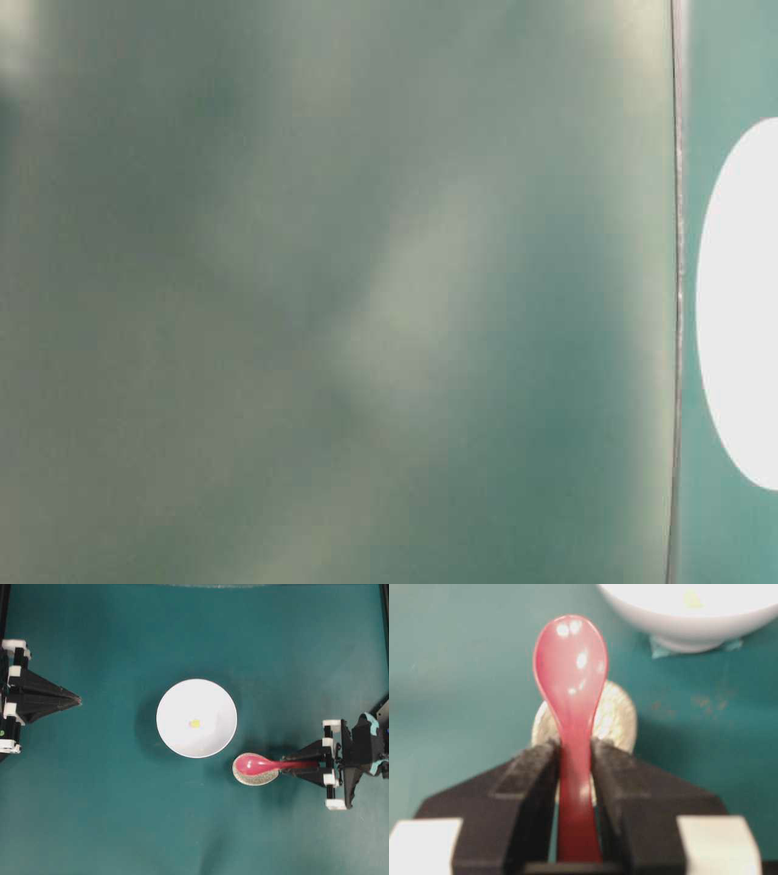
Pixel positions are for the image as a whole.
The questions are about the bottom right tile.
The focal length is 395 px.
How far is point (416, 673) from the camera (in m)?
0.327
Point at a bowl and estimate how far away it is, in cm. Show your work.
Pixel: (693, 629)
Edge pixels: (628, 621), (771, 621)
Apparent span = 771 - 628 = 143 px
Real span: about 8.9 cm
Depth = focal length * real span / apparent span = 395 * 8.9 / 143 = 24.6 cm
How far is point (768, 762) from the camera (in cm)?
24.2
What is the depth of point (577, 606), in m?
0.349
